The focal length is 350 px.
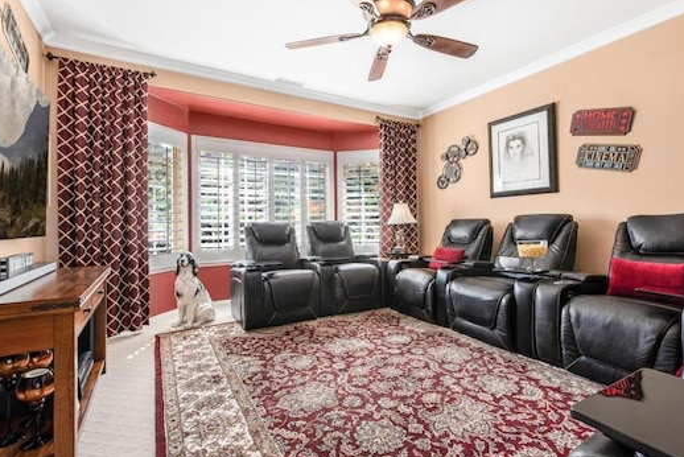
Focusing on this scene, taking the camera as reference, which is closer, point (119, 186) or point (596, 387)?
point (596, 387)

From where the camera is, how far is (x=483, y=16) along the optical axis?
2.64 metres

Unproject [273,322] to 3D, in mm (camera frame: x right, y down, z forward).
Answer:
(-642, 900, 3412)

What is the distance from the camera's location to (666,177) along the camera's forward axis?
2.57 meters

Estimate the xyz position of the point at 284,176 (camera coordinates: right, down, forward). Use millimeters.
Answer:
(-799, -748, 4957)

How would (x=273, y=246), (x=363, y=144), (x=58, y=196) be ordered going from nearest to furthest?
(x=58, y=196), (x=273, y=246), (x=363, y=144)

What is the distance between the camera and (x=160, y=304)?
3957 mm

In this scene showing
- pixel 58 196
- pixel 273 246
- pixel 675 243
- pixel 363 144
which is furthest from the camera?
pixel 363 144

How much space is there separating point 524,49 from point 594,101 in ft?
2.61

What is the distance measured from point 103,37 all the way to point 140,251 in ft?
6.24

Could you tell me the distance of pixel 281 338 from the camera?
308cm

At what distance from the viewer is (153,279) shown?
12.7 ft

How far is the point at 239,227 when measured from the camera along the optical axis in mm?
4652

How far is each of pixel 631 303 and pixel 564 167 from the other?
170cm

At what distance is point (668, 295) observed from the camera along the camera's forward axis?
1.87m

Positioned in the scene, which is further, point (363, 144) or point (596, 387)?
point (363, 144)

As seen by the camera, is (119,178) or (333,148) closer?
(119,178)

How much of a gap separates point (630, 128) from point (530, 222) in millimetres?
1099

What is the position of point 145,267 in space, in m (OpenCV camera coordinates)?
(-1.83, 0.36, 3.38)

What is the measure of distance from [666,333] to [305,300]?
271cm

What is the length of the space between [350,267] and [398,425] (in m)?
2.19

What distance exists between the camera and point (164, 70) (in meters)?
3.58

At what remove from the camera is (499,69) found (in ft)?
11.9
